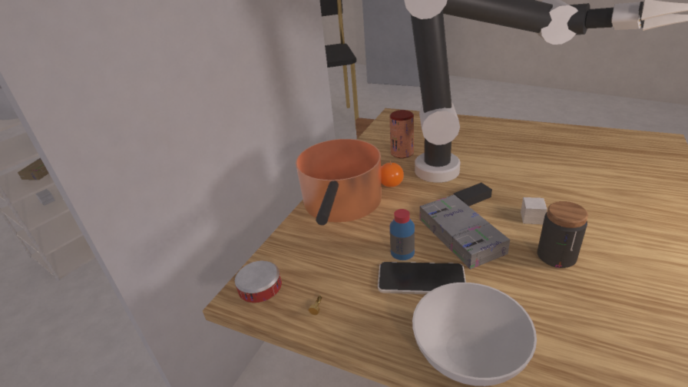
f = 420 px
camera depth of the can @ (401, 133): 115 cm
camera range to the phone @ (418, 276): 80 cm
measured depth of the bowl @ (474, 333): 69 cm
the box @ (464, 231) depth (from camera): 85 cm
